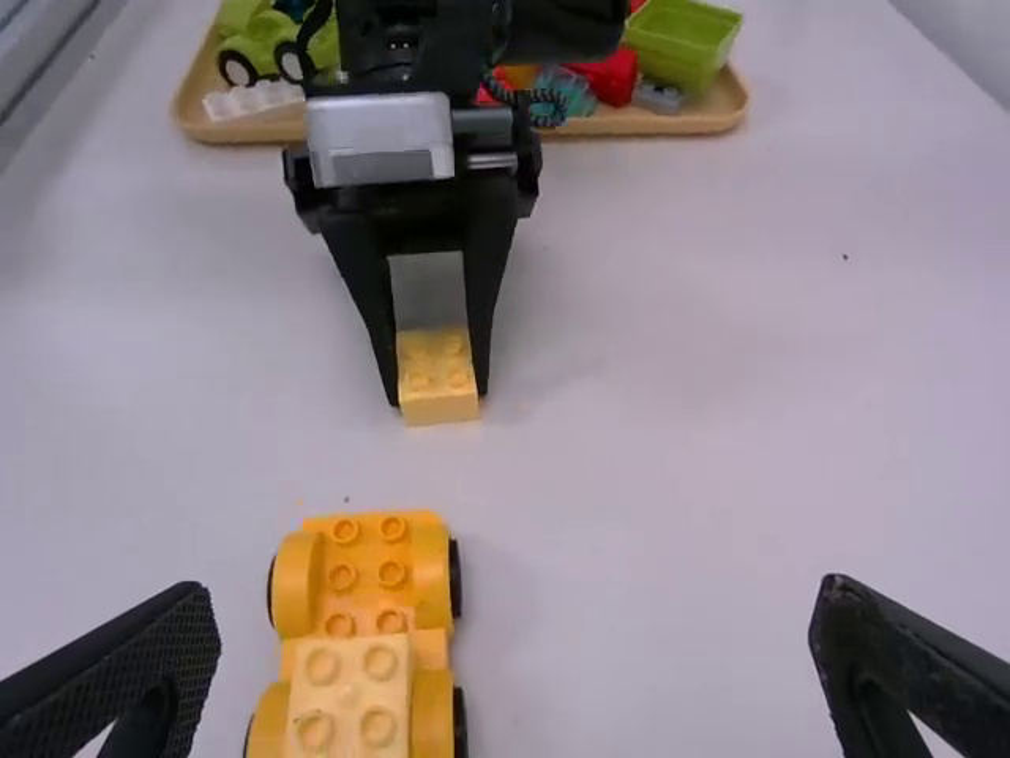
The true width of the block at (x=436, y=363) is 29 mm.
The actual distance between the wooden tray at (x=720, y=109) and the block at (x=436, y=363) is close to 296 mm.
From the camera's viewpoint, the closer of the block at (x=436, y=363) and the green box at (x=682, y=38) is the block.
